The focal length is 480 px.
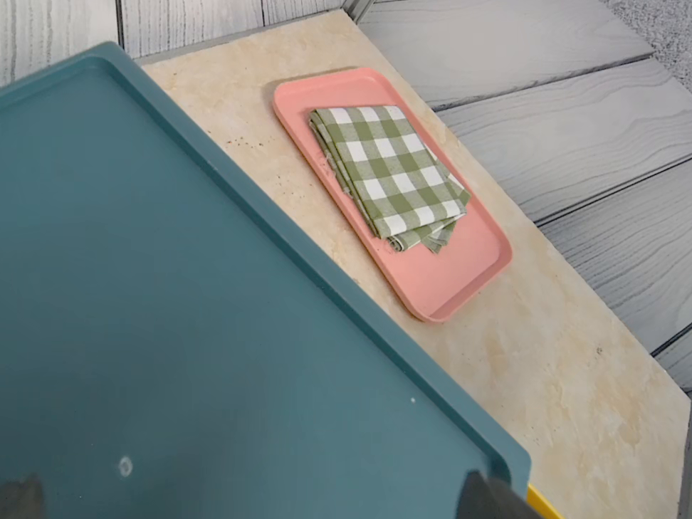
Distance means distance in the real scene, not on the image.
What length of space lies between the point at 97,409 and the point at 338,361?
76 mm

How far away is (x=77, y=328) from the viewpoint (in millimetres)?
115

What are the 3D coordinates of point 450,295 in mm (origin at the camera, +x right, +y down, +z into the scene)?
(104, 34, 560)

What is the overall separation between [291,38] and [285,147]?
18.7 cm

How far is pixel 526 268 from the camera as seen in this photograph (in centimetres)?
67.7

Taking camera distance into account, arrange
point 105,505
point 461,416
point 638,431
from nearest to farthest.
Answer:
point 105,505, point 461,416, point 638,431

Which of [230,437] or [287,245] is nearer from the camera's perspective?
[230,437]

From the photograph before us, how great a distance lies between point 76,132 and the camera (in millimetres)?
136

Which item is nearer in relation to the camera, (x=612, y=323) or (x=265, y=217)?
(x=265, y=217)

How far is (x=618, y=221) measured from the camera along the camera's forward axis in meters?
0.754

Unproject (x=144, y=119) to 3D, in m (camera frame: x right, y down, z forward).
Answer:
(-0.070, -0.045, 0.152)

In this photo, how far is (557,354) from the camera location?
24.87 inches

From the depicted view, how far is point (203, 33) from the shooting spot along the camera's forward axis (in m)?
0.523

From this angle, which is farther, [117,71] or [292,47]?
[292,47]

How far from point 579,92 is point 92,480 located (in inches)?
29.22

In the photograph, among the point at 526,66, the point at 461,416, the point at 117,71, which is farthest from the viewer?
the point at 526,66

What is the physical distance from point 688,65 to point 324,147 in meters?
0.436

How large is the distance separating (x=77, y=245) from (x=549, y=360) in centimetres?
58.4

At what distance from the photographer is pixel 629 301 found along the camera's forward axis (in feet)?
2.608

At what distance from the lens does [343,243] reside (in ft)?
1.646

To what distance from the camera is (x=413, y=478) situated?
0.517 feet

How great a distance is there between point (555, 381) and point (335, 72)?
0.416m

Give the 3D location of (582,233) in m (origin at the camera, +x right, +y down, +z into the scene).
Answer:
(0.323, -0.040, 0.779)
